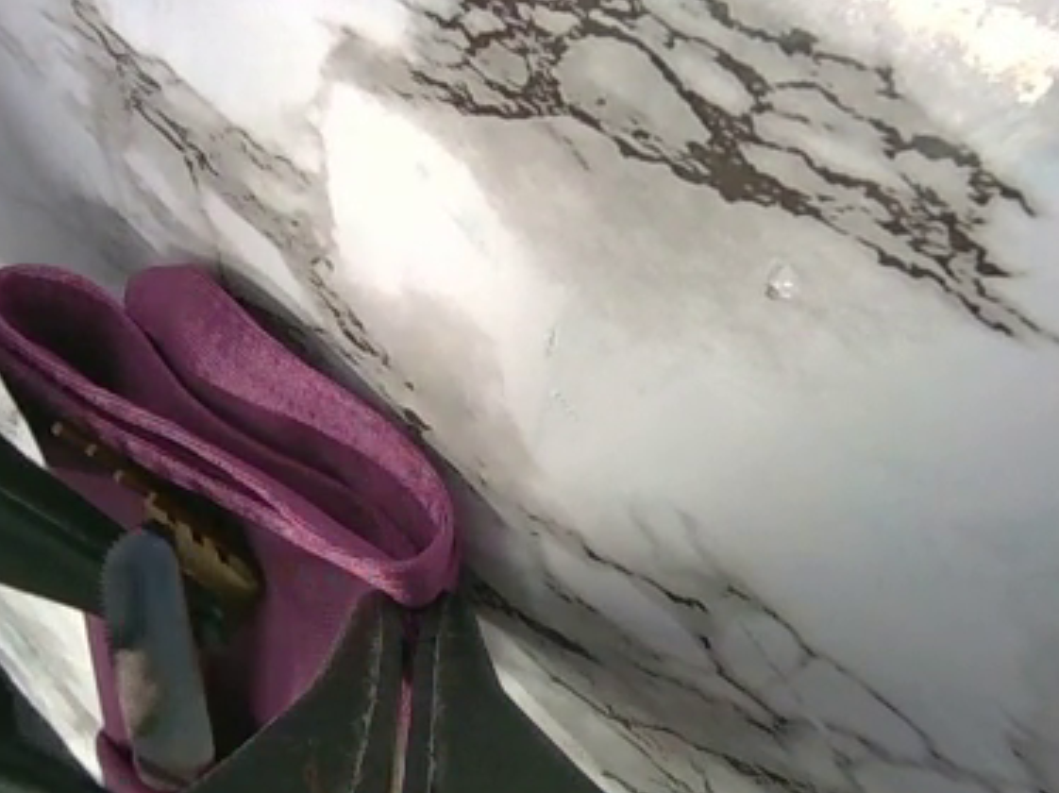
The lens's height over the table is seventy-six millimetres.
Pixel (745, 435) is zero millimetres above the table.
